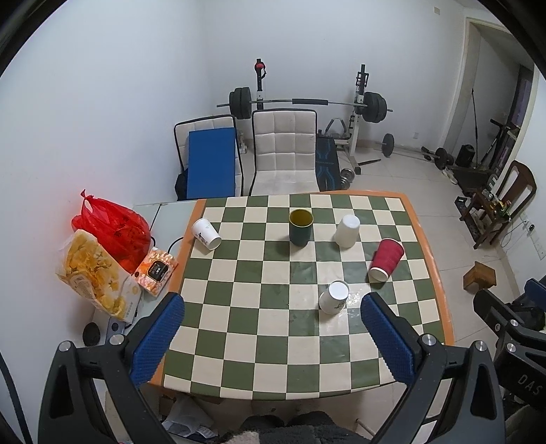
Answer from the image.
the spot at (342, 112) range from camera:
219.5 cm.
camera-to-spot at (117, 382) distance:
4.1 cm.
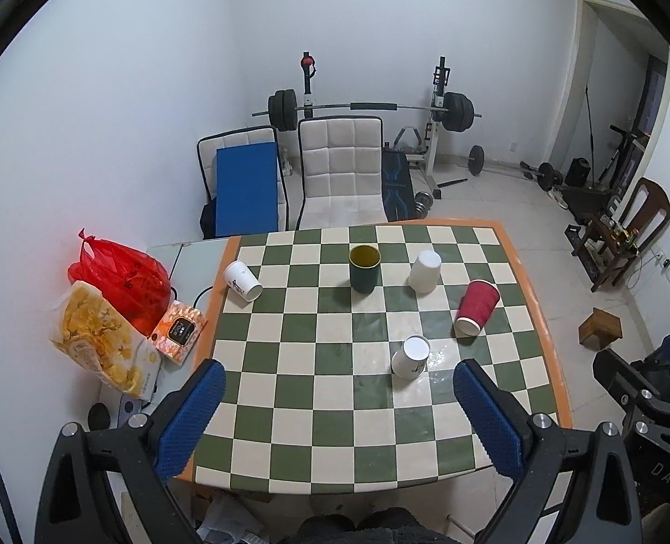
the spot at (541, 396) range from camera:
48.6 cm.
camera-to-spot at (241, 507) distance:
80.9 cm.
